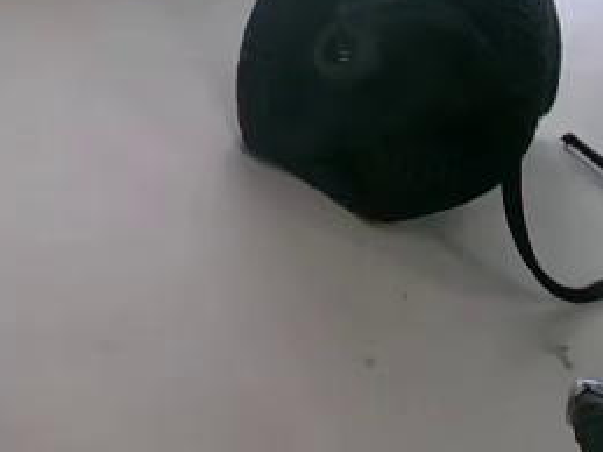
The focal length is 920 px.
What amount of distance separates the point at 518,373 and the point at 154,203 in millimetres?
83

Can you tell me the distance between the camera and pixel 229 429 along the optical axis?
155mm

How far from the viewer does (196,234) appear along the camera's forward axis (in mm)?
193

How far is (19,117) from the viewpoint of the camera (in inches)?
7.93

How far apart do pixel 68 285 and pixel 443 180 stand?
96mm

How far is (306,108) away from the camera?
221 millimetres

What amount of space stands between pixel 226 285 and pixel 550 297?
8.0cm

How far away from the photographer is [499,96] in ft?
0.71

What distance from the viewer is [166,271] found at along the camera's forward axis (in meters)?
0.18

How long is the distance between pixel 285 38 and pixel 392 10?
25 mm

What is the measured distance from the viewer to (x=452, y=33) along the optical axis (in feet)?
0.70

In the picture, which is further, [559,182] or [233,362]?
[559,182]

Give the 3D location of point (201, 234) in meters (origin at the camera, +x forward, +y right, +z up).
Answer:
(0.194, -0.021, -0.002)

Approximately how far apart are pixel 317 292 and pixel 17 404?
0.234ft

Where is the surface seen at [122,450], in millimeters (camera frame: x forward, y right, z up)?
(143, -28, -36)

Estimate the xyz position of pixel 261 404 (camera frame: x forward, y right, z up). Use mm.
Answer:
(162, -7, -32)

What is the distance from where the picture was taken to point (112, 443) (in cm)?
14.4

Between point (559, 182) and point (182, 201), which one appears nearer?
point (182, 201)

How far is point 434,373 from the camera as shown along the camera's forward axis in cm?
18.6

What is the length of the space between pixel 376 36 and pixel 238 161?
41mm
